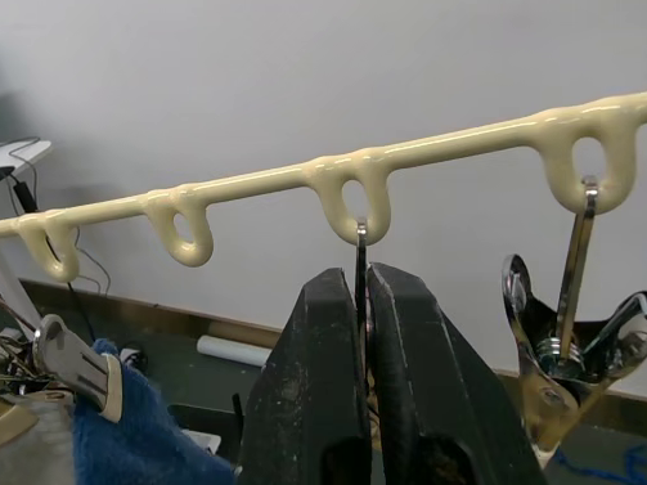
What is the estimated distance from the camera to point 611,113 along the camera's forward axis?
9.6cm

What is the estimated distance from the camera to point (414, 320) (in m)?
0.077

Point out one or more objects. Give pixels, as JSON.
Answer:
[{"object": "metal clip", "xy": [359, 259]}]

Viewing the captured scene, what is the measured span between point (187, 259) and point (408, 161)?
0.059 meters

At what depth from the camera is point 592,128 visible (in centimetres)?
9.8

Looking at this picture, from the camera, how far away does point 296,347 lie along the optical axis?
0.236ft

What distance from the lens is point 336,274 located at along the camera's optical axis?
93mm

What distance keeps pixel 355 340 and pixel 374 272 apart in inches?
0.94

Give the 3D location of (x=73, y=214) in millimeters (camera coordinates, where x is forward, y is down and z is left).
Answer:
(130, -7, 66)

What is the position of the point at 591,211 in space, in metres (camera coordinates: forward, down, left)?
(0.105, -0.007, -0.056)

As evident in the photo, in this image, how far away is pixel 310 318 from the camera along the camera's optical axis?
3.03 inches

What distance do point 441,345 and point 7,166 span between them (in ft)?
3.448

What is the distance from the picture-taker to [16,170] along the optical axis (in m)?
0.909

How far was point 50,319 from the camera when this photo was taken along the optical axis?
16.3 centimetres
